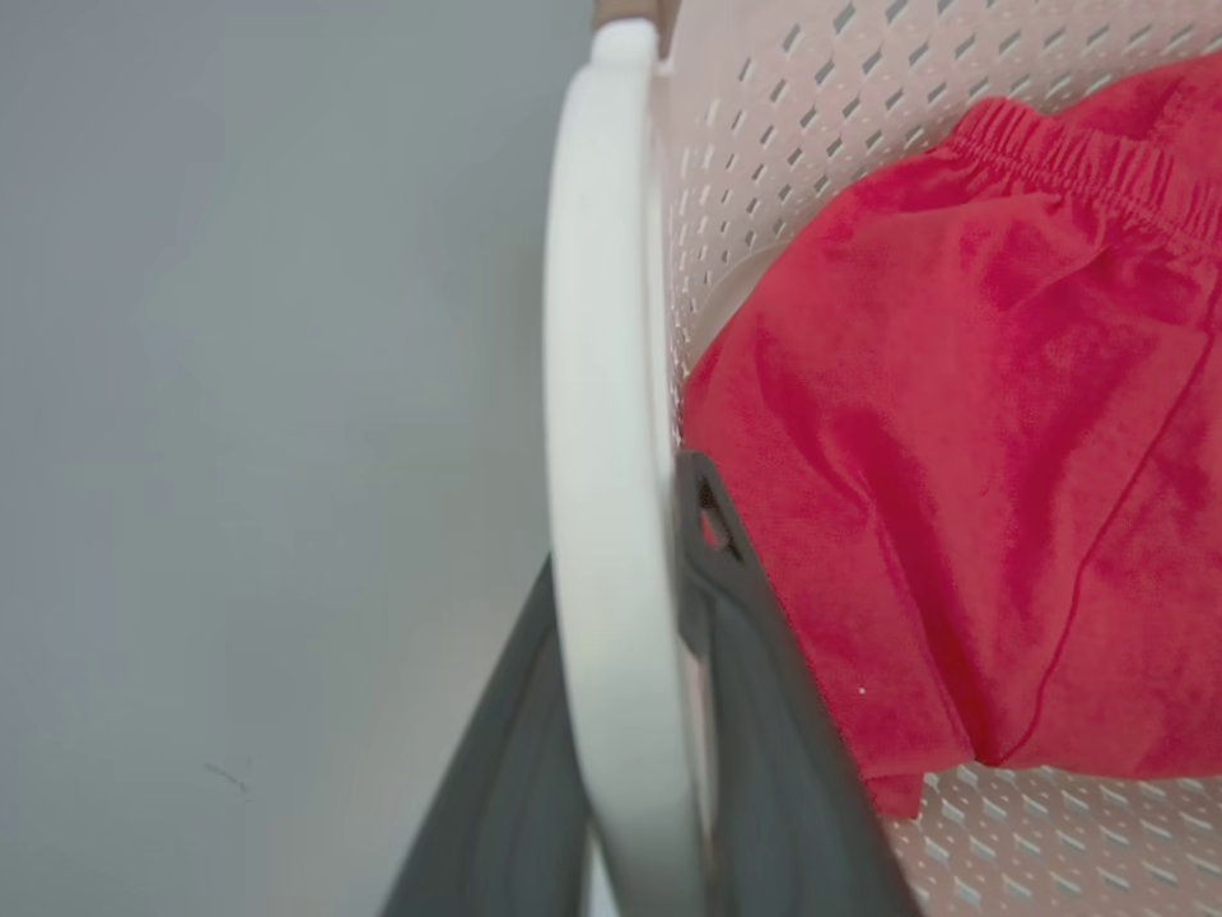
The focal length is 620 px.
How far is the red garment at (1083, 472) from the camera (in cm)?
14.8
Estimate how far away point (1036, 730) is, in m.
0.15
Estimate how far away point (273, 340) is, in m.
0.21
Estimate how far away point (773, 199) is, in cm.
15.6
